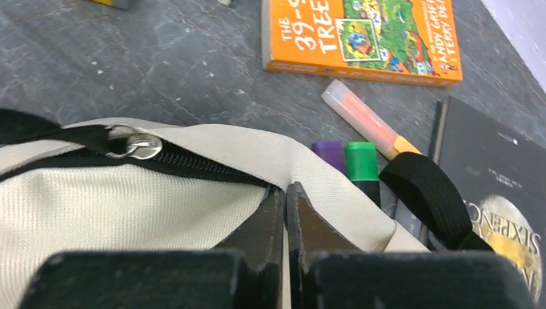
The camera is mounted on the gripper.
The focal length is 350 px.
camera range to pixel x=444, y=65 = 13 in
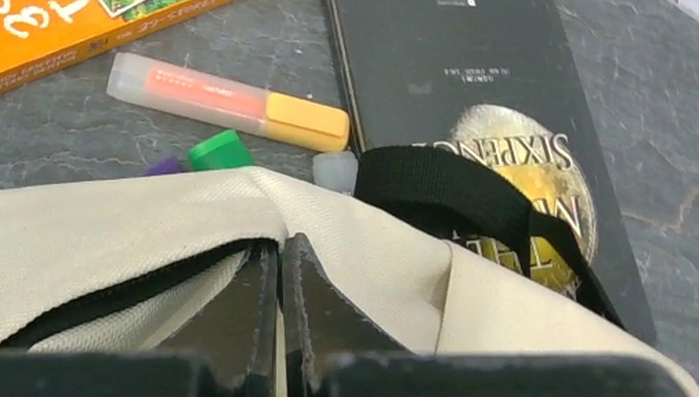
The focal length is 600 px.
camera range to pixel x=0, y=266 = 7 in
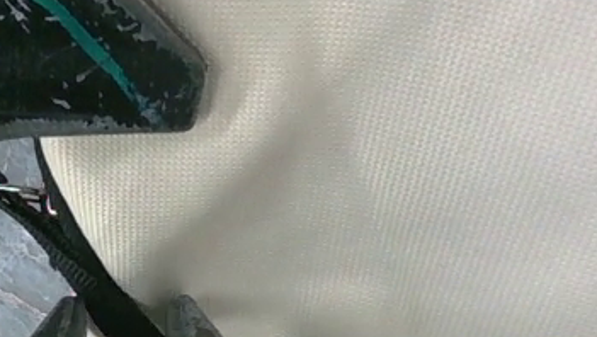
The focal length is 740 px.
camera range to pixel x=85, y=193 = 5 in
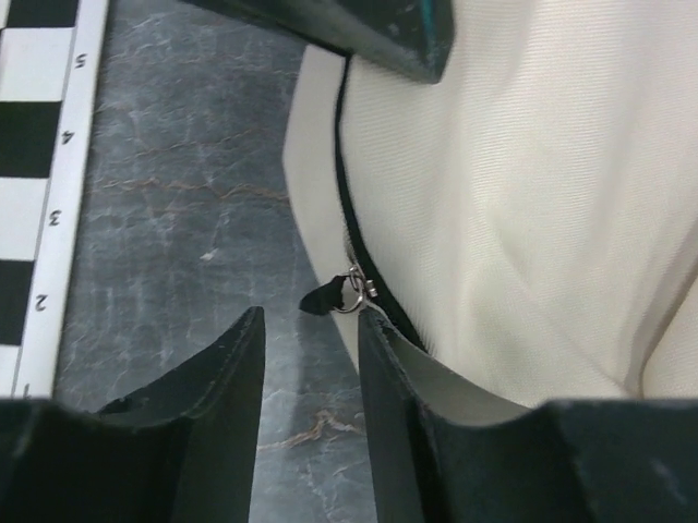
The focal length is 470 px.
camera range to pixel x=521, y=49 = 6 in
